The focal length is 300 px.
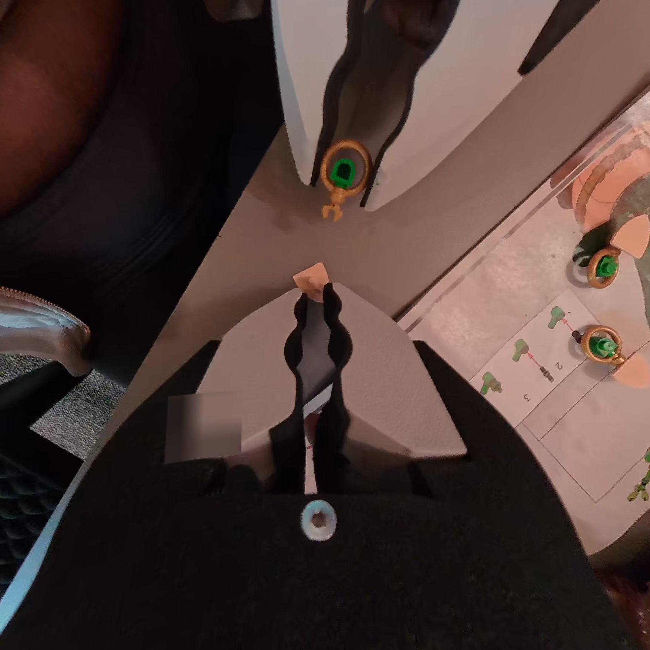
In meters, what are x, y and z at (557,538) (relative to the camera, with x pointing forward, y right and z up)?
(0.053, 0.040, -0.036)

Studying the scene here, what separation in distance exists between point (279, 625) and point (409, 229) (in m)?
0.14

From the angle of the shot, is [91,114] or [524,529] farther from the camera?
[91,114]

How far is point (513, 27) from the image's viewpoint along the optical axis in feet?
0.23

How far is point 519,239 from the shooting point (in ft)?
0.48

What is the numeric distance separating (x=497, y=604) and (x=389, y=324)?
0.07m

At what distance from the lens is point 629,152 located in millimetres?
138

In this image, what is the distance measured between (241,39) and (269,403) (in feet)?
1.02

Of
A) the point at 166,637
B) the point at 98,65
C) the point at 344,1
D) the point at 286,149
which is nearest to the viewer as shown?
the point at 166,637

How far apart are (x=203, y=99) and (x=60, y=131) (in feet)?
0.34

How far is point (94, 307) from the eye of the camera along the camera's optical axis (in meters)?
0.25

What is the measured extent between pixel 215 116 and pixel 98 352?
0.749 feet

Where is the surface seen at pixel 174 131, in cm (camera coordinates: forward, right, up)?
(20.7, -10.8, 13.9)

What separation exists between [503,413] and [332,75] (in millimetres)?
169

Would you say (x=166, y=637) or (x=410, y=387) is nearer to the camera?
(x=166, y=637)

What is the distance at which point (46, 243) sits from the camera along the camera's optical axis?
196 millimetres

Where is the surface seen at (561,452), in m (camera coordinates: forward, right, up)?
(0.165, 0.128, -0.068)

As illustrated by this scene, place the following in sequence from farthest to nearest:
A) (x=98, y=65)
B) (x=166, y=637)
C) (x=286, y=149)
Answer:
(x=98, y=65)
(x=286, y=149)
(x=166, y=637)

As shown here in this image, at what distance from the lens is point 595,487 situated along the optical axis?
0.17m

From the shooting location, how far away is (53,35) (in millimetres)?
137

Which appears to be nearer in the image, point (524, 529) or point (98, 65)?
point (524, 529)

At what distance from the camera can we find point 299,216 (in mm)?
142

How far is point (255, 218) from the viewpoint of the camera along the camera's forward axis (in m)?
0.14
